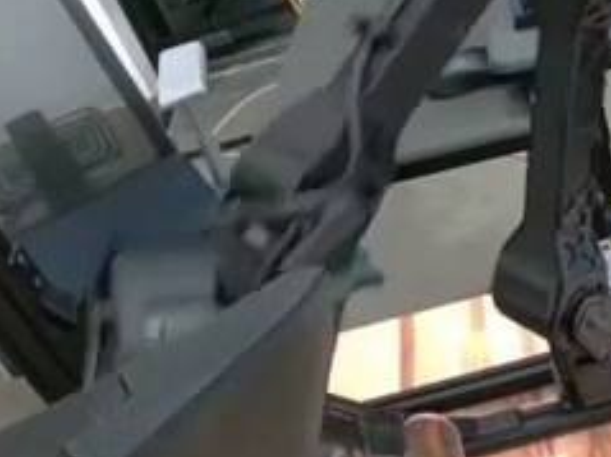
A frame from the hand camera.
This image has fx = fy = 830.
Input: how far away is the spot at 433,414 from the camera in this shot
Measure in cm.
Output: 66.2
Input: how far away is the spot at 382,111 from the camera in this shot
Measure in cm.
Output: 45.2
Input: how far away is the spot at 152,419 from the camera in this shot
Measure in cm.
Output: 7.2
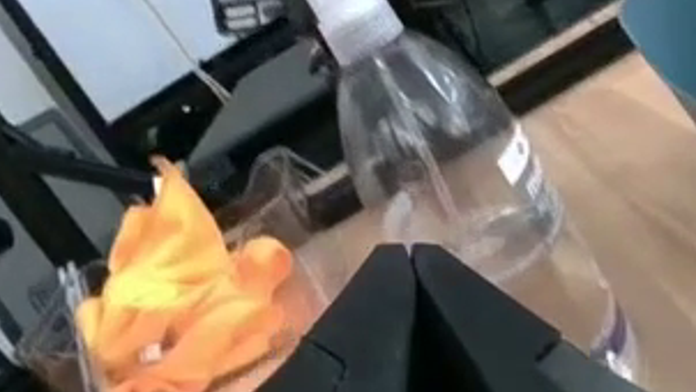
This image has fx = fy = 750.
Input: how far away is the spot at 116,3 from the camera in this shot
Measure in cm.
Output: 344.9
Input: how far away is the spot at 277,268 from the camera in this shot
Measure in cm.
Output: 63.7
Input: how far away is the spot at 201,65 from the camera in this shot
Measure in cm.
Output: 351.3
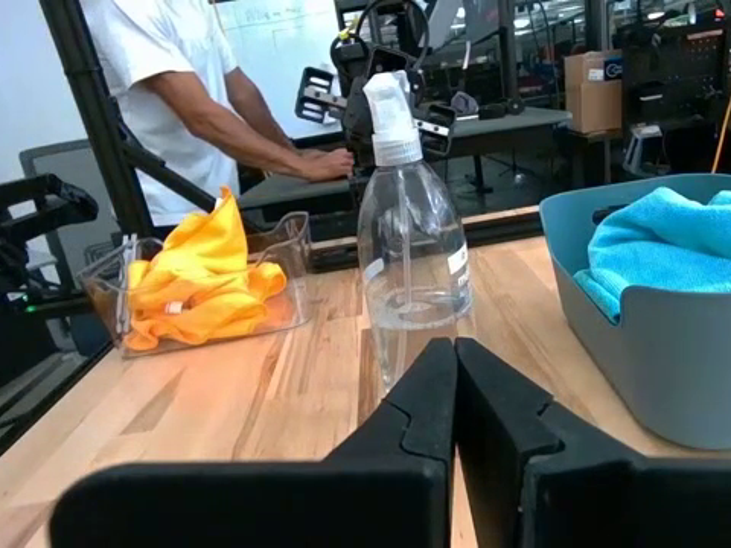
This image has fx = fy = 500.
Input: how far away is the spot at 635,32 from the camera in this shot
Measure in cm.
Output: 198.4
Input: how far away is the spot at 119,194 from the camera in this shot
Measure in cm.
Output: 73.2
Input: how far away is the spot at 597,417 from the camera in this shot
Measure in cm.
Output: 34.2
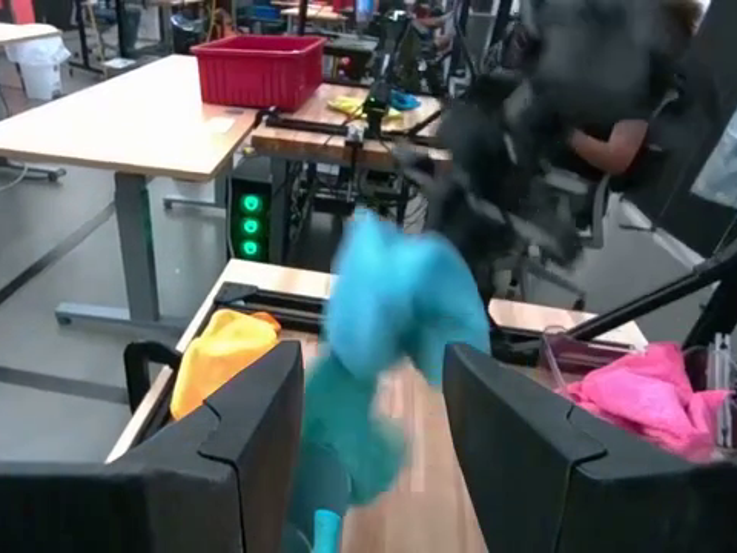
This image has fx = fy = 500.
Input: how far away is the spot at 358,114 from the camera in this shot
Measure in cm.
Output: 197.7
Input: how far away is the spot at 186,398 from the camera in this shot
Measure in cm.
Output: 59.5
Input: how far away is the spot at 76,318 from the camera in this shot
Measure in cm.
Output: 198.6
